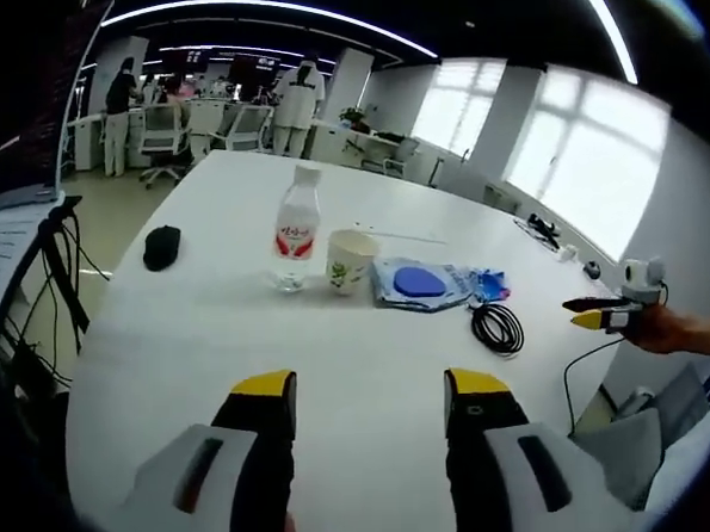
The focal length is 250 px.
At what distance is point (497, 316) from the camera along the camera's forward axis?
441mm

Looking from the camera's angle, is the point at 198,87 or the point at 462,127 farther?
the point at 462,127

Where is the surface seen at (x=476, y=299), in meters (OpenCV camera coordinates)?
(0.248, 0.070, 0.472)

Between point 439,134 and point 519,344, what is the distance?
4004 mm

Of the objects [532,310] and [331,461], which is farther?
[532,310]

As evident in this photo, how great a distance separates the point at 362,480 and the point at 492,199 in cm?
244.3

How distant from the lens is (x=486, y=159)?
2.643 meters

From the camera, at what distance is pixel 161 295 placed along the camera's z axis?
0.267 metres

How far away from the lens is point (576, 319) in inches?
10.22

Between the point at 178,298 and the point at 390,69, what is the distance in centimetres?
657.7

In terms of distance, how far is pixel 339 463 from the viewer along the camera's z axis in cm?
18.3

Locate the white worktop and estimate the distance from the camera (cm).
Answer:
[374, 360], 29.7 cm

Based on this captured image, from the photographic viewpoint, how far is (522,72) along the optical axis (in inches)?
75.49

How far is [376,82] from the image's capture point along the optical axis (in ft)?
16.879

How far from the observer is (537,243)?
1131 millimetres

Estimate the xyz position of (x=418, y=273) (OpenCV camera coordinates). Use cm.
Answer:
(11.9, 1.5, 46.6)

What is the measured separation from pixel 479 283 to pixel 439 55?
191.82 inches

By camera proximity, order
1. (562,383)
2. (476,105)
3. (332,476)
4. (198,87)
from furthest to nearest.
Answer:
(476,105) → (198,87) → (562,383) → (332,476)
